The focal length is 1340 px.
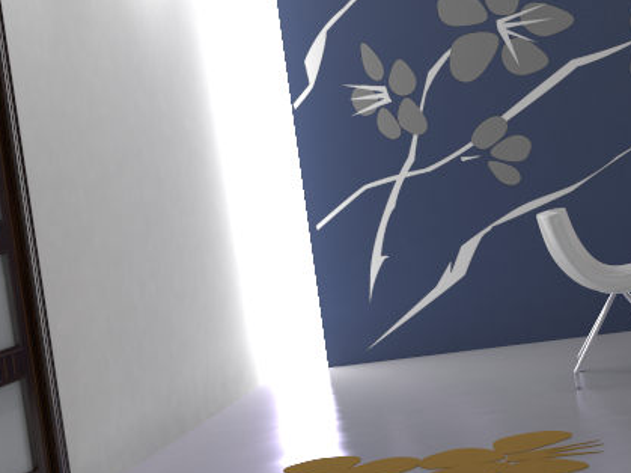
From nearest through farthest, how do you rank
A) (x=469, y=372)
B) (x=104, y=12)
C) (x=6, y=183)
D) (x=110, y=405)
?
(x=6, y=183)
(x=110, y=405)
(x=104, y=12)
(x=469, y=372)

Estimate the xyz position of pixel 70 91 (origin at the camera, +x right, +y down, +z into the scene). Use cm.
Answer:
(-99, -59, 561)

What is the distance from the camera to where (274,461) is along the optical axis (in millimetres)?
5381

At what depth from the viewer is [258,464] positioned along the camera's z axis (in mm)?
5373

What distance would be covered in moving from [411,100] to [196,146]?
1380 mm

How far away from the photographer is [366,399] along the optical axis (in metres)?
6.55

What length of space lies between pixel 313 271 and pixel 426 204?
910 mm

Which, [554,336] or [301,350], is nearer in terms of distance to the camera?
[554,336]

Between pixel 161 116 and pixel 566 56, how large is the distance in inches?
94.0

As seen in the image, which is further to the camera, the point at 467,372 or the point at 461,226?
the point at 461,226

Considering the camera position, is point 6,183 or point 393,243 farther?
point 393,243

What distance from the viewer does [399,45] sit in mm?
7738

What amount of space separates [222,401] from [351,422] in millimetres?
1157

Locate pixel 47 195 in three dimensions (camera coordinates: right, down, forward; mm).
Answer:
(-1014, -160, 5276)

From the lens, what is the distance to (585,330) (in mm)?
7594

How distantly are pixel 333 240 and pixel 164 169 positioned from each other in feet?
5.24

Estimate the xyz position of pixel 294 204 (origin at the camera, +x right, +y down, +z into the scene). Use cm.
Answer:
(-12, -20, 825)

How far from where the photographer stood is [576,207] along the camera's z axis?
24.8 feet

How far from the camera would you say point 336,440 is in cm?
562

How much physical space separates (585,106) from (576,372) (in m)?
2.12

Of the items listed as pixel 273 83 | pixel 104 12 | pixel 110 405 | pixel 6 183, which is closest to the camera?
pixel 6 183

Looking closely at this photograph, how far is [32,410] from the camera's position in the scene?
16.3ft

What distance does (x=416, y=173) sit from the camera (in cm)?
776
